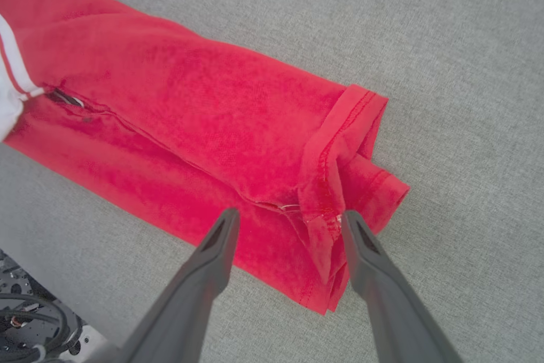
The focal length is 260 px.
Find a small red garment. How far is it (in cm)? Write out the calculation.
Pixel: (209, 131)
Edges: (119, 206), (208, 39)
Apparent size = √((208 − 119)² + (206 − 39)²) = 189 px
Real size ≈ 13.8 cm
Distance = focal length × real size ÷ apparent size = 260 × 13.8 ÷ 189 = 19.0 cm
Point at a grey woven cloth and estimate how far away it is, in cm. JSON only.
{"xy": [494, 57], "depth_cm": 18.2}
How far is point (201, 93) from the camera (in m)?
0.18
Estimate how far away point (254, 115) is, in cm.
17.4
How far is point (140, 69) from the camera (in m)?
0.18
